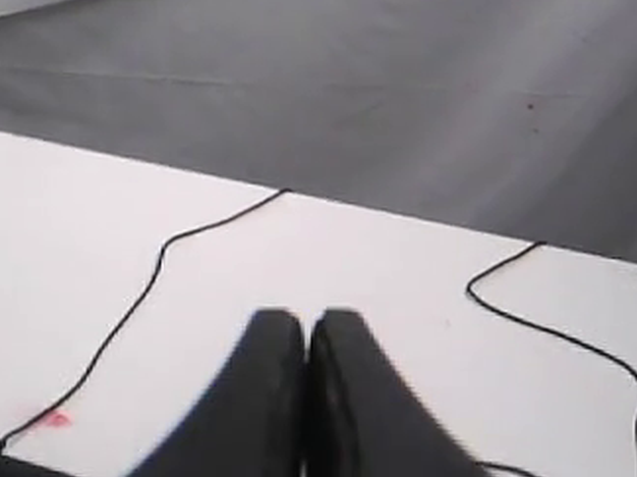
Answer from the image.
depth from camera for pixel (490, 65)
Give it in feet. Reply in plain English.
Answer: It's 3.7 ft away.
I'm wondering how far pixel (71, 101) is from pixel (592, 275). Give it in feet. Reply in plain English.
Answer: I'd say 2.7 ft.
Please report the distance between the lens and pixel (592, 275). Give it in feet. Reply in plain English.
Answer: Around 2.2 ft.
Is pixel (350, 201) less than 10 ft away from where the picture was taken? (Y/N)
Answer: Y
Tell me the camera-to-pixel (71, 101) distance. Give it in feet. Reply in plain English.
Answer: The camera is 4.2 ft from pixel (71, 101).
